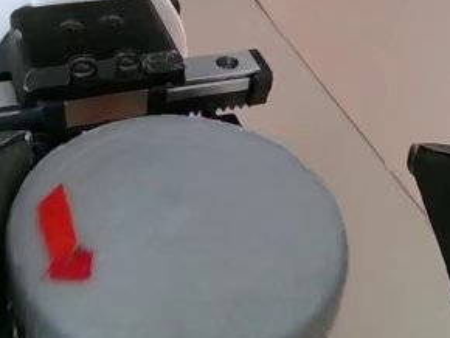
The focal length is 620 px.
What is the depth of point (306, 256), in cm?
8.4
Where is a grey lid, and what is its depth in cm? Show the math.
Location: (211, 234)
Edge pixels: (8, 258), (346, 258)
Size in the image = 346 - 8 = 338 px
Physical size: about 4.5 cm
Distance from the camera = focal length * physical size / size in the image = 620 * 4.5 / 338 = 8.3 cm
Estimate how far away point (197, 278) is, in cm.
7.4
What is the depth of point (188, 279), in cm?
7.3
